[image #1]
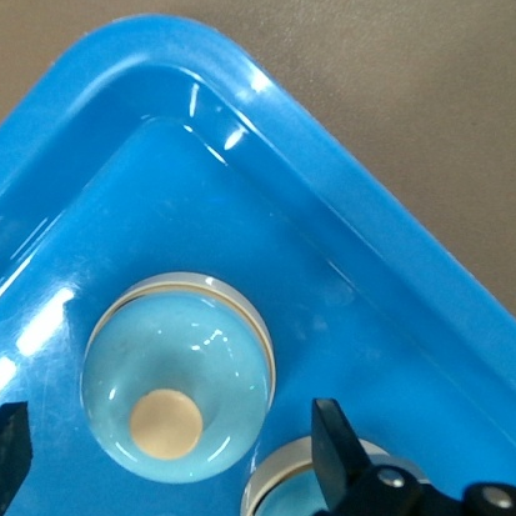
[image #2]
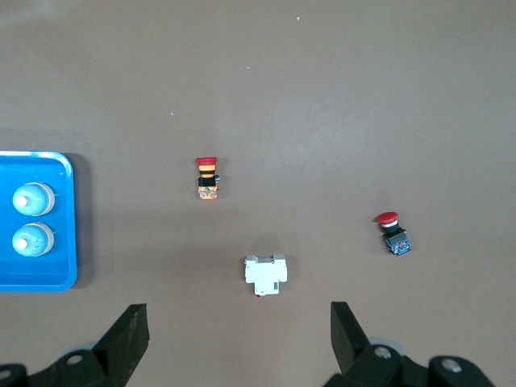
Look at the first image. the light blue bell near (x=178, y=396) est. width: 5.8 centimeters
